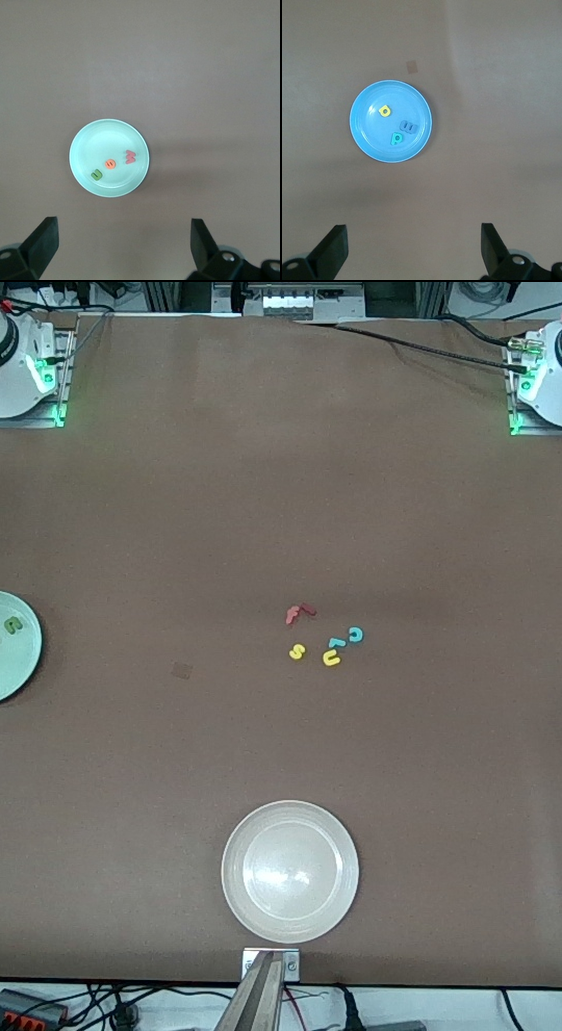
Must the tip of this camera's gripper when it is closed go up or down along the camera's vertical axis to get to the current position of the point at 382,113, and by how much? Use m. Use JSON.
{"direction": "up", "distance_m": 0.128}

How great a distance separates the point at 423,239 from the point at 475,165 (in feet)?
0.816

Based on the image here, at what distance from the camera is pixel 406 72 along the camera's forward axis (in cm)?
55.3

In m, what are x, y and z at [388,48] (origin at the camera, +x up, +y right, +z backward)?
(0.220, -0.082, -0.548)

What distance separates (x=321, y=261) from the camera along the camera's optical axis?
0.116 metres

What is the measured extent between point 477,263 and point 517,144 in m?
0.345

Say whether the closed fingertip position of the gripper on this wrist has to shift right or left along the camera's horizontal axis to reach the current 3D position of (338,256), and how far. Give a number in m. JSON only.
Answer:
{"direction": "left", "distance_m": 0.046}

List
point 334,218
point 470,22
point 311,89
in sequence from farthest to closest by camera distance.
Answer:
1. point 334,218
2. point 311,89
3. point 470,22

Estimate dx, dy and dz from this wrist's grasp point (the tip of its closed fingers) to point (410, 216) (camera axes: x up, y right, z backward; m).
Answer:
(-0.139, -0.025, -0.438)

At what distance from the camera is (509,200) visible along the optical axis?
58.6 cm

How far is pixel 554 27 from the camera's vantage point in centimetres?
52.7

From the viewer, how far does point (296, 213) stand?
61.2cm

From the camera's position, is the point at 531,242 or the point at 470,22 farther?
the point at 531,242

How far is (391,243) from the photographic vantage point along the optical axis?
61.4 centimetres

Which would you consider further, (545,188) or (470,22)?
(545,188)

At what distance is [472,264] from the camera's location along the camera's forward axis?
2.014 ft

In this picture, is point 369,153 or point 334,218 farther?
point 334,218

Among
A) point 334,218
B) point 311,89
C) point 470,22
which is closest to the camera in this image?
point 470,22

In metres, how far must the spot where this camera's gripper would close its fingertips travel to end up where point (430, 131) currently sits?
0.416

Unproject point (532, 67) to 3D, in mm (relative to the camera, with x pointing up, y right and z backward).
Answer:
(177, 268, -541)

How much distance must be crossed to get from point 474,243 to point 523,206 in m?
0.167

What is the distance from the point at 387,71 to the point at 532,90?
359mm

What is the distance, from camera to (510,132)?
1.848 feet

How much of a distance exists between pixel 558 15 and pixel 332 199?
0.726m

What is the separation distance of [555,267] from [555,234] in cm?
61.7

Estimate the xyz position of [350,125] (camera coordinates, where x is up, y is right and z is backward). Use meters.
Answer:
(0.036, -0.171, -0.548)

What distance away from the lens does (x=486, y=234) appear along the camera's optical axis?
13.3cm
